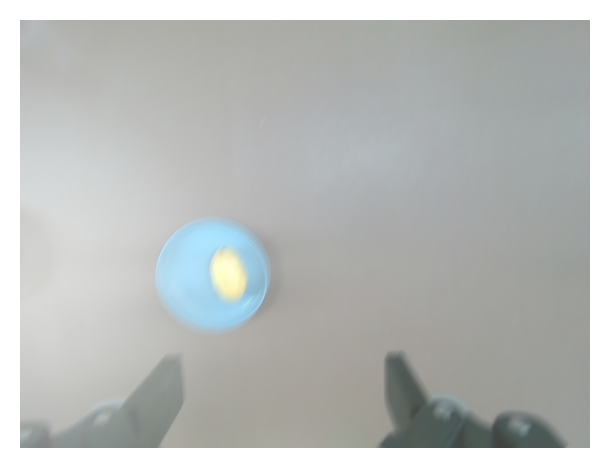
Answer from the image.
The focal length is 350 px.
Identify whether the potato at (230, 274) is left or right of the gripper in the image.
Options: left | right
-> left
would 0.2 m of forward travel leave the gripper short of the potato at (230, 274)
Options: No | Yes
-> Yes
